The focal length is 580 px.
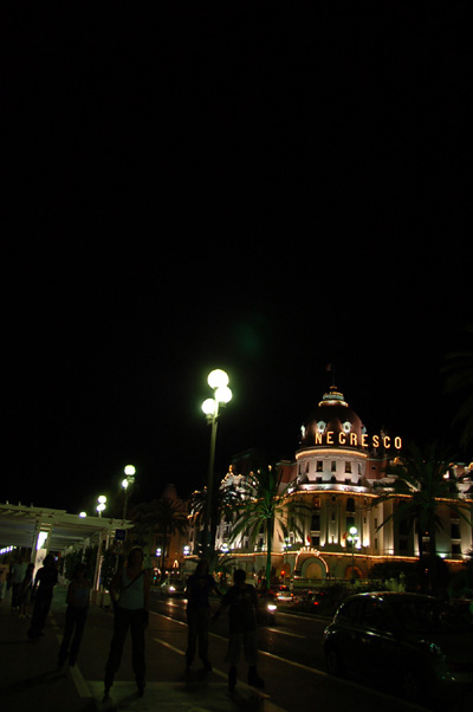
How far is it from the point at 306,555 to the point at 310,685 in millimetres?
67773

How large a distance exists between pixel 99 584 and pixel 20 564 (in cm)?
1446

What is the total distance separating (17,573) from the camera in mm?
18969

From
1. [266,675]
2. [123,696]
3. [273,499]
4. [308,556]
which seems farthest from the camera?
[308,556]

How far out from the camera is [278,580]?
65.6 meters

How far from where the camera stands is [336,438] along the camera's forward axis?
7981 centimetres

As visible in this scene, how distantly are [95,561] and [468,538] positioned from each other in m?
60.4

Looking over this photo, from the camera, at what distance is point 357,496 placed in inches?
3027

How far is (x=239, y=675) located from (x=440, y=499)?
222 ft

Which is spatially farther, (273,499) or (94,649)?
(273,499)

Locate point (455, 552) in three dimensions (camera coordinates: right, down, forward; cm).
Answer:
(2914, 2615, 7694)

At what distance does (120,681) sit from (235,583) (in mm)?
2151

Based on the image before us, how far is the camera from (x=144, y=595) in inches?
305

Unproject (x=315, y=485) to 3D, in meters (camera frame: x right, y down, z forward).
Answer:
(10.48, 17.25, 77.19)

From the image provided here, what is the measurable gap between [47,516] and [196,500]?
3865cm

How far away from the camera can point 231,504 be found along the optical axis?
56812mm

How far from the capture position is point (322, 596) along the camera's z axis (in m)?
32.8

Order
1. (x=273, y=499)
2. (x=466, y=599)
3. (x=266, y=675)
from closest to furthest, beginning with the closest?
1. (x=266, y=675)
2. (x=466, y=599)
3. (x=273, y=499)

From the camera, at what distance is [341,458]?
79125 millimetres

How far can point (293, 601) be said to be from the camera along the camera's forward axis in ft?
124

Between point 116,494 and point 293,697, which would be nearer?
point 293,697

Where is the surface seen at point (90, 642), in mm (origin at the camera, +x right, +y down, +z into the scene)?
(-3163, 6212, 12547)

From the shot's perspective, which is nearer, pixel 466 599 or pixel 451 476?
pixel 466 599
